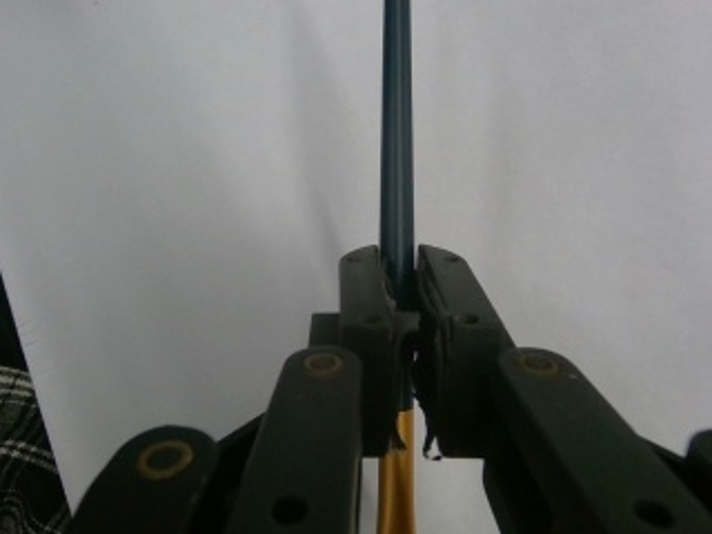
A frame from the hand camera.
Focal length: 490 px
(1) Depth of the spot at (119, 285) from the viewer? Tell me briefly.
Solution: Along the camera's viewing axis, the spot at (119, 285) is 162 mm out.
(2) Tell me the distance from the viewpoint to the spot at (688, 305). Tell me briefly.
Solution: From the lens, the spot at (688, 305) is about 156 mm away.
(3) Say the depth of the spot at (174, 23). Tell me briefly.
Solution: Along the camera's viewing axis, the spot at (174, 23) is 172 mm out.
